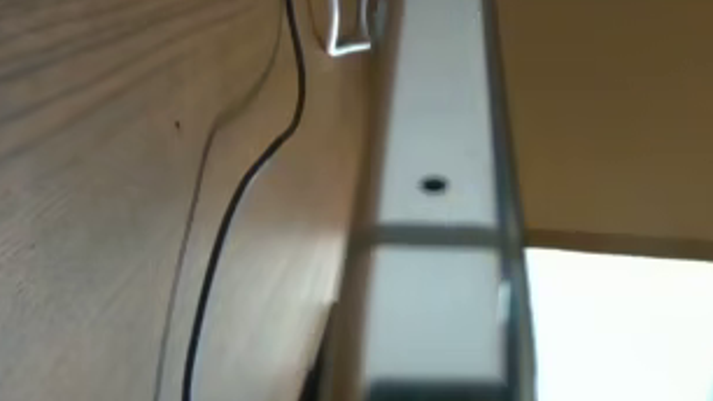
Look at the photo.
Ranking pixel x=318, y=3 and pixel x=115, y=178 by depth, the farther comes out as pixel x=318, y=3.
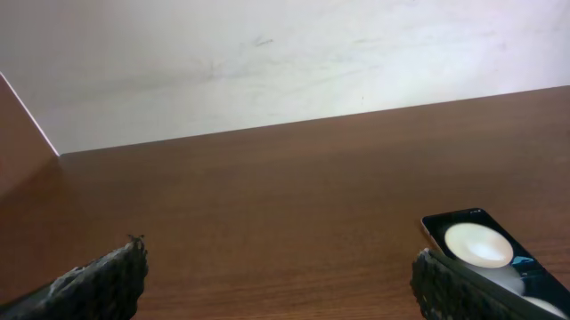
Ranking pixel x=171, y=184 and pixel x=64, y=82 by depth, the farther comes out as pixel x=64, y=82.
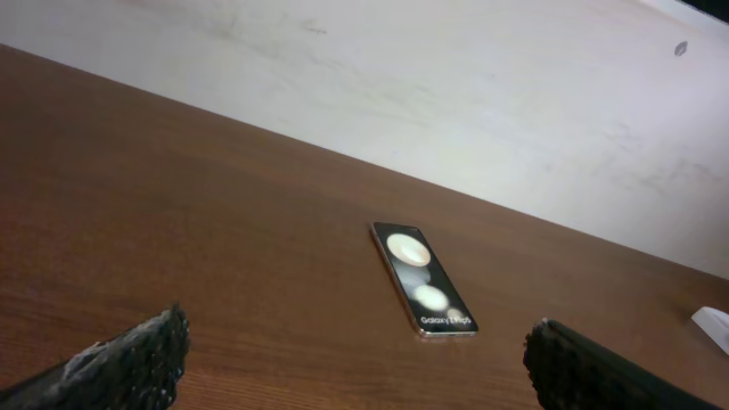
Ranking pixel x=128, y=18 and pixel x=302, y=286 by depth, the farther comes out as pixel x=128, y=18.
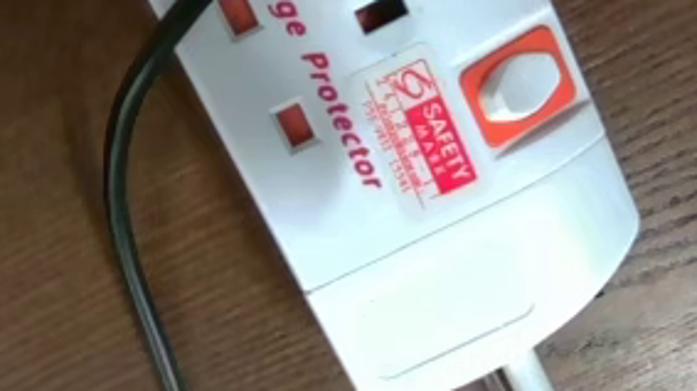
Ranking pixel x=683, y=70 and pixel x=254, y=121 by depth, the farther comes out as pixel x=683, y=70.
